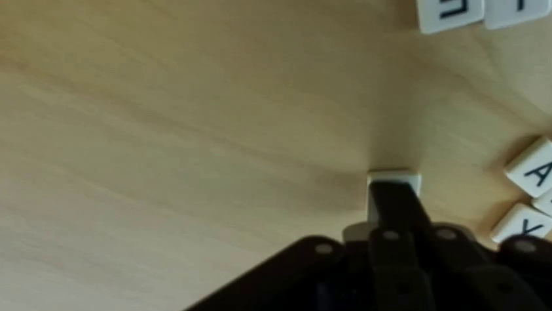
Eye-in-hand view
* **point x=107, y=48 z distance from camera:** 5.6 inches
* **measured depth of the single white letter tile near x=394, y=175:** 6.6 inches
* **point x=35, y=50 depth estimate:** 5.6 inches
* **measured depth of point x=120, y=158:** 6.5 inches
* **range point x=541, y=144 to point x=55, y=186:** 6.6 inches
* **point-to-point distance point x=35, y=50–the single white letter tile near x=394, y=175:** 4.7 inches
